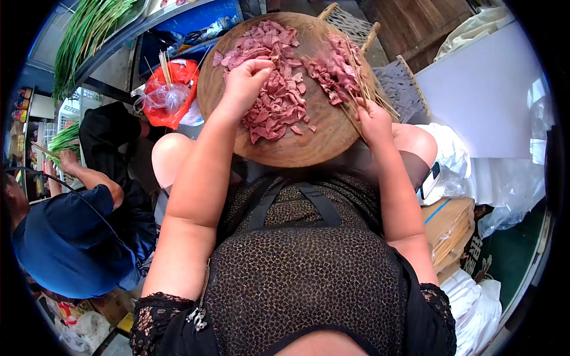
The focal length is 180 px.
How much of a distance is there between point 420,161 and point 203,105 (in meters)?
0.554

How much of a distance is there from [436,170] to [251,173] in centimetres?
78.3

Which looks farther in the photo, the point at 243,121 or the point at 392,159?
the point at 243,121

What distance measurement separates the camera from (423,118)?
21.80 inches

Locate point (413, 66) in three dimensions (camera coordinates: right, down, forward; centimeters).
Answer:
(62.8, -51.1, 59.6)

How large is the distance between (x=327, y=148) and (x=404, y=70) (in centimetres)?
51.7

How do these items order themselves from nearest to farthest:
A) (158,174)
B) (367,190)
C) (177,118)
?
(158,174), (367,190), (177,118)

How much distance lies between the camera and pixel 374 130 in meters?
0.306

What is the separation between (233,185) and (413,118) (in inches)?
27.60

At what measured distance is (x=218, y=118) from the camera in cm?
26.3

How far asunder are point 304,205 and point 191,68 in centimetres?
57.0

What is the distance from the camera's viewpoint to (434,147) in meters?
0.348

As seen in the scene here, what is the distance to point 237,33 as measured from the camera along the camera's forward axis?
15.42 inches

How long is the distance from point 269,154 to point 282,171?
8.3 centimetres

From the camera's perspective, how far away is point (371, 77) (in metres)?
0.405

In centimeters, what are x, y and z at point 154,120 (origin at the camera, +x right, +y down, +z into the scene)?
(-44.8, -18.2, 50.5)

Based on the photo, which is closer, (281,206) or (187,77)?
(281,206)

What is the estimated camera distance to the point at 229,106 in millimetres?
265

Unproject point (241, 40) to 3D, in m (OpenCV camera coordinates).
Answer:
(-0.109, -0.348, 0.384)

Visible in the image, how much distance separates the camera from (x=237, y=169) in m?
0.791

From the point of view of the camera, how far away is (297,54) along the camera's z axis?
1.325ft

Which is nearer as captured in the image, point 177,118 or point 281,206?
point 281,206

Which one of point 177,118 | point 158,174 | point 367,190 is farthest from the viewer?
point 177,118
